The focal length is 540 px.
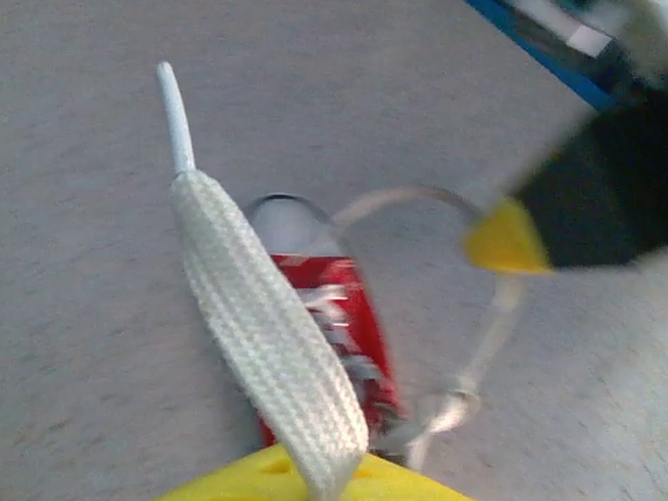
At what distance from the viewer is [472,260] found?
0.795 ft

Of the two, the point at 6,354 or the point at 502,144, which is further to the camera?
the point at 502,144

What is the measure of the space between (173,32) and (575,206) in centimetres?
37.7

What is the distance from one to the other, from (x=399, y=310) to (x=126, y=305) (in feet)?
0.56

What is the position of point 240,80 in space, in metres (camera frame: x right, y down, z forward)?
(-0.078, -0.141, 0.447)

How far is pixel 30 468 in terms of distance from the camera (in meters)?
0.22

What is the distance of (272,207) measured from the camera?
1.062ft

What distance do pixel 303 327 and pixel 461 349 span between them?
0.31 metres

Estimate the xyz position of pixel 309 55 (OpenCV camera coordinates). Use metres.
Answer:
(-0.024, -0.181, 0.506)

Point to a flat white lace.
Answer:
(268, 319)

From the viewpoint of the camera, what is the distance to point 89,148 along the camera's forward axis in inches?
13.59

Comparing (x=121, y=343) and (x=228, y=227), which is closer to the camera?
(x=228, y=227)

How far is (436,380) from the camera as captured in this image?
329 millimetres

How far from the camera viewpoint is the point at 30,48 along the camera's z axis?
0.38 meters

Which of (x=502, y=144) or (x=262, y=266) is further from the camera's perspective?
(x=502, y=144)

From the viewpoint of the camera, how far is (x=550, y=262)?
0.709 ft

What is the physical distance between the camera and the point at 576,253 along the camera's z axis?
0.21 metres

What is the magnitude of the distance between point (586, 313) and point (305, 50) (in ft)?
1.11
